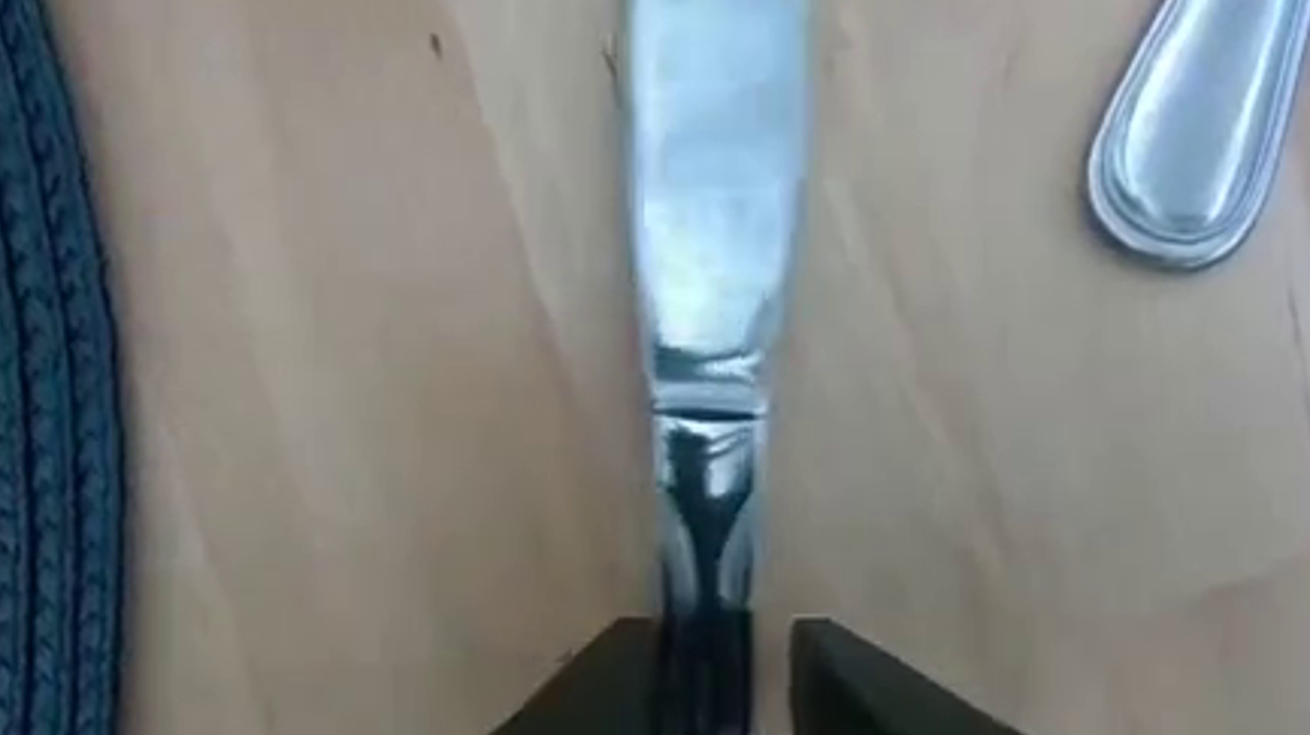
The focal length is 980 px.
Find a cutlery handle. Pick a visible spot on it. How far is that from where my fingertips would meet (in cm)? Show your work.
Where the fingertips would meet: at (723, 654), depth ≈ 10.9 cm
Cutlery handle: at (1187, 146), depth ≈ 10.8 cm
Forward = object depth - fingertip depth = 10.8 - 10.9 = -0.1 cm
Right of the fingertips ≈ 5.2 cm
Down from the fingertips ≈ -5.7 cm
Straight-line distance = √(forward² + right² + down²) = √((-0.1)² + 5.2² + (-5.7)²) = 7.7 cm
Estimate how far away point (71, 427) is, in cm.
10.5
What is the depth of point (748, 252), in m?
0.106
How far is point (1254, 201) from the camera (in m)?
0.109
